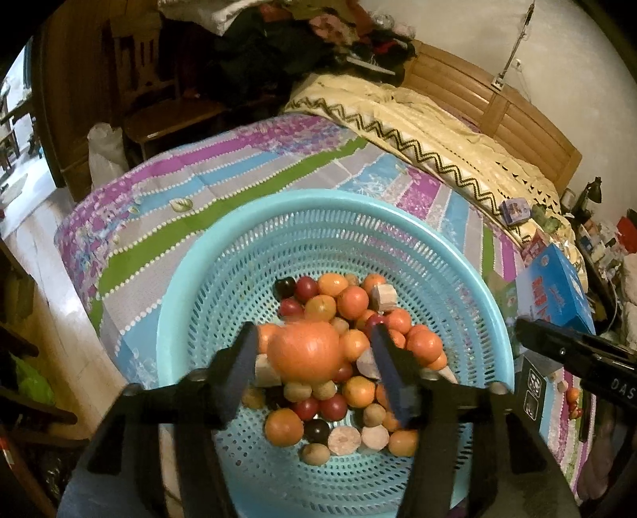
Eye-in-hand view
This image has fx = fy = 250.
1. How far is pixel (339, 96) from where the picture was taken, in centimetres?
roughly 73.6 cm
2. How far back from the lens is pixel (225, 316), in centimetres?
roughly 22.9 cm
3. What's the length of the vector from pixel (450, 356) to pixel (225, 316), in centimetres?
roughly 27.3 cm
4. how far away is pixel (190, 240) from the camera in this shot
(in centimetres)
roughly 30.5 cm
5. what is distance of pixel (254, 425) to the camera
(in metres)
roughly 0.191 m
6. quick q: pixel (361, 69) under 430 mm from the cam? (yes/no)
no
